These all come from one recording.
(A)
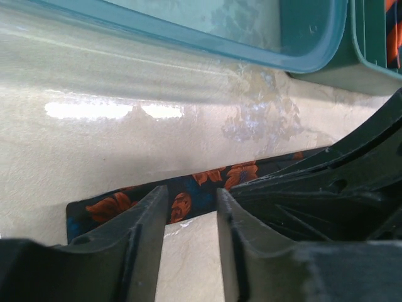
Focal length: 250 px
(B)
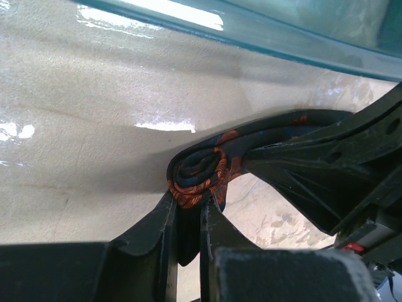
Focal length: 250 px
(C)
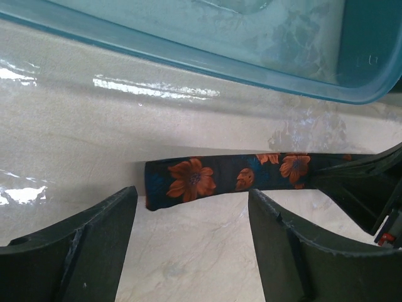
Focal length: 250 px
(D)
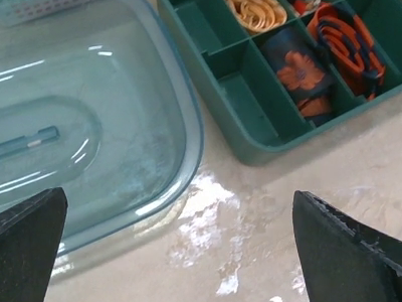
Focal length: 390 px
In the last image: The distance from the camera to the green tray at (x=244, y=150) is 36.4 cm.
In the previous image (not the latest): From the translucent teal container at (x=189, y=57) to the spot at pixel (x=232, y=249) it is 19.4 cm.
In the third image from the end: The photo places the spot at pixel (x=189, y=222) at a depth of 11.7 cm.
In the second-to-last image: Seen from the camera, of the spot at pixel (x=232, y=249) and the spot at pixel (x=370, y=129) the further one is the spot at pixel (x=370, y=129).
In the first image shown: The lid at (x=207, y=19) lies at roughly 22.5 cm from the camera.
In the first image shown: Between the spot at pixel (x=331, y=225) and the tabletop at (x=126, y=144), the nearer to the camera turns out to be the spot at pixel (x=331, y=225).
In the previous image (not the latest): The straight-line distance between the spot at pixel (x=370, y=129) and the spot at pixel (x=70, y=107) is 35.9 cm.
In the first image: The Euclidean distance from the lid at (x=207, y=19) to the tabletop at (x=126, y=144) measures 14.0 cm.
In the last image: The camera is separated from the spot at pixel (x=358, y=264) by 9.1 cm.
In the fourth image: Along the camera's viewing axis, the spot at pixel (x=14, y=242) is 10.7 cm out.
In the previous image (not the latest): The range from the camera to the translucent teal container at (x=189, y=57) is 11.9 cm.
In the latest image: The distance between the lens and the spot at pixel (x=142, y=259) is 37.8 cm.
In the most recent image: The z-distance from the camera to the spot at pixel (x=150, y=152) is 41.0 cm.
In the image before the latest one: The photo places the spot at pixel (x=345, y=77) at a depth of 27.2 cm.
